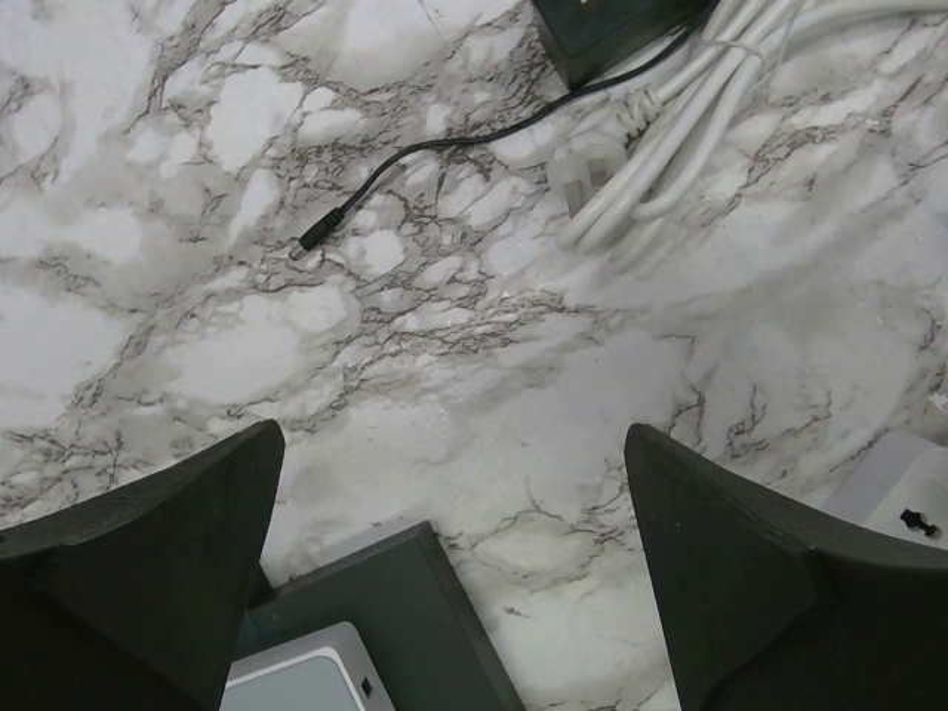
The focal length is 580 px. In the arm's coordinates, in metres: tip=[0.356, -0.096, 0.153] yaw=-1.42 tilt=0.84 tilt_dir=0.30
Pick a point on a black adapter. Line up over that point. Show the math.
Black adapter: pixel (587, 36)
Where the gripper would land: (511, 387)
Gap right in the picture ≈ 0.035 m
Gap up in the picture ≈ 0.140 m
Picture right, in the arm's axes = (cos(yaw), sin(yaw)) = (cos(-1.42), sin(-1.42)) = (0.150, -0.989)
Picture up, in the arm's axes = (-sin(yaw), cos(yaw)) = (0.989, 0.150)
Move = gap right · picture right + gap up · picture up = 0.035 · (0.150, -0.989) + 0.140 · (0.989, 0.150) = (0.144, -0.014) m
Target = tip + move = (0.356, -0.096) + (0.144, -0.014) = (0.500, -0.110) m
Length of the move = √(0.144² + (-0.014)²) = 0.145 m
Lined up before the move (within 0.02 m)? 0.145 ≥ 0.02, so no
